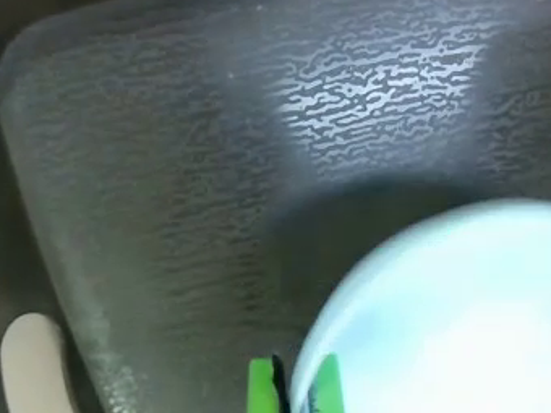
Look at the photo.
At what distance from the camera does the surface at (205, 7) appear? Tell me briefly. 154 mm, roughly.
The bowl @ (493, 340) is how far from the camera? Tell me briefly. Roughly 170 mm from the viewpoint.
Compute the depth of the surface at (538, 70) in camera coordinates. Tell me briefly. Roughly 181 mm.
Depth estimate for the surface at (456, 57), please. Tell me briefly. Depth: 173 mm.
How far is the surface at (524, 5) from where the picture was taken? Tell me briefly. Approximately 173 mm.
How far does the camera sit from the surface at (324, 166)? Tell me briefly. Around 174 mm.
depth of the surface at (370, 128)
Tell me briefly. The camera is 174 mm from the surface at (370, 128).
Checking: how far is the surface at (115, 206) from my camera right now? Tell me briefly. 164 mm from the camera.
